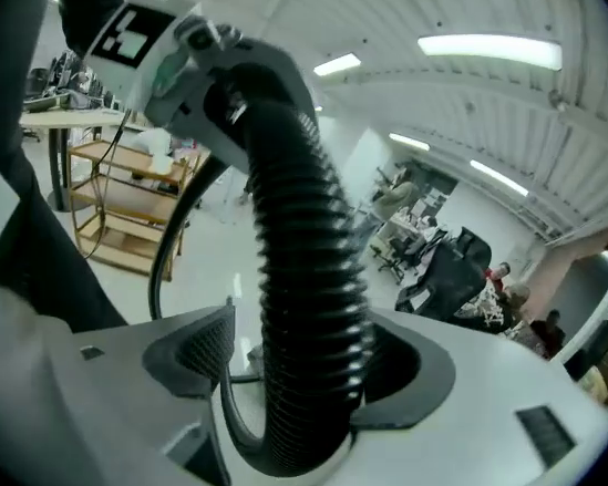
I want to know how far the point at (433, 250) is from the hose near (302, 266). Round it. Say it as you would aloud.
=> one hundred ten inches
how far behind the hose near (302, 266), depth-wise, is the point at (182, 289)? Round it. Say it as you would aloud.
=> thirty-four inches
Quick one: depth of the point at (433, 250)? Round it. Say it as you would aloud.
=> eighty-four inches
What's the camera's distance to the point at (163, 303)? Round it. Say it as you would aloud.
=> thirty-two inches
